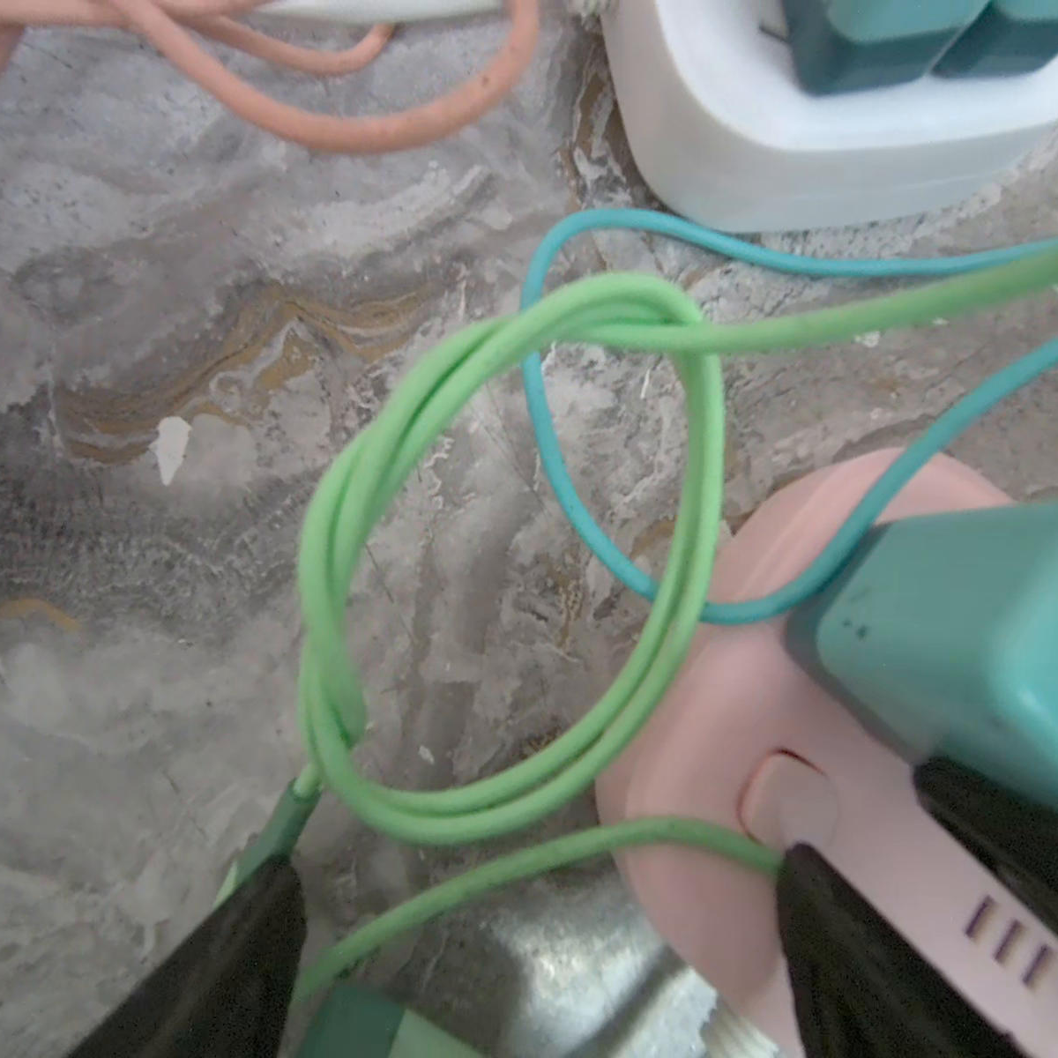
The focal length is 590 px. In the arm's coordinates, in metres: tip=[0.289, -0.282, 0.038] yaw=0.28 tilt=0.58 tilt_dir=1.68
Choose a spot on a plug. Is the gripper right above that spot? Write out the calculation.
Plug: at (1009, 642)
Going straight down, the gripper lands at: (517, 819)
Error right in the picture ≈ 0.041 m
Error up in the picture ≈ 0.037 m
Picture right, in the arm's axes = (cos(yaw), sin(yaw)) = (cos(0.28), sin(0.28)) = (0.961, 0.276)
Picture up, in the arm's axes = (-sin(yaw), cos(yaw)) = (-0.276, 0.961)
Move = error right * picture right + error up * picture up = 0.041 * (0.961, 0.276) + 0.037 * (-0.276, 0.961) = (0.029, 0.047) m
Target = tip + move = (0.289, -0.282) + (0.029, 0.047) = (0.318, -0.235) m
Length of the move = sqrt(0.029^2 + 0.047^2) = 0.055 m
Lined up (within 0.02 m)? 0.055 >= 0.02, so no
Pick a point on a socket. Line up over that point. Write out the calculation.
Socket: at (719, 741)
Going straight down, the gripper lands at: (517, 819)
Error right in the picture ≈ 0.032 m
Error up in the picture ≈ 0.020 m
Picture right, in the arm's axes = (cos(yaw), sin(yaw)) = (cos(0.28), sin(0.28)) = (0.961, 0.276)
Picture up, in the arm's axes = (-sin(yaw), cos(yaw)) = (-0.276, 0.961)
Move = error right * picture right + error up * picture up = 0.032 * (0.961, 0.276) + 0.020 * (-0.276, 0.961) = (0.025, 0.028) m
Target = tip + move = (0.289, -0.282) + (0.025, 0.028) = (0.314, -0.254) m
Length of the move = sqrt(0.025^2 + 0.028^2) = 0.038 m
Lined up before the move (within 0.02 m)? 0.038 >= 0.02, so no
